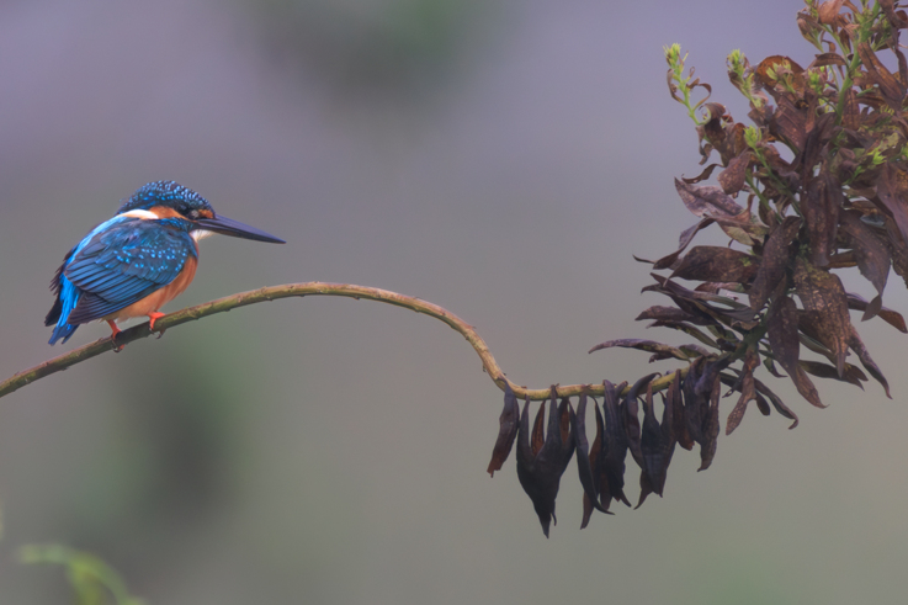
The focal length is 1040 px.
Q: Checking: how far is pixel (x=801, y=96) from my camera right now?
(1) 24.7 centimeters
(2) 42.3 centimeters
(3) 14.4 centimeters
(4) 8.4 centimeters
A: 2
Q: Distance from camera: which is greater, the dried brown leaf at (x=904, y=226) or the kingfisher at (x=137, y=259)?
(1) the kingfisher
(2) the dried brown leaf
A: 1
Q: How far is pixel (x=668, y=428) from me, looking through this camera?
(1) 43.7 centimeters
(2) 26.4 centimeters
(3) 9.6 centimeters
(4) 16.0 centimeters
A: 1
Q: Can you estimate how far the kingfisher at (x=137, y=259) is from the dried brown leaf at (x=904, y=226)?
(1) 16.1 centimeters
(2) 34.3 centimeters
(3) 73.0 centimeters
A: 2
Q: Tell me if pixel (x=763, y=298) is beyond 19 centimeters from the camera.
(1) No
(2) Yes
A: 2
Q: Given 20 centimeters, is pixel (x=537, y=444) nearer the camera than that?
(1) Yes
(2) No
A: 2
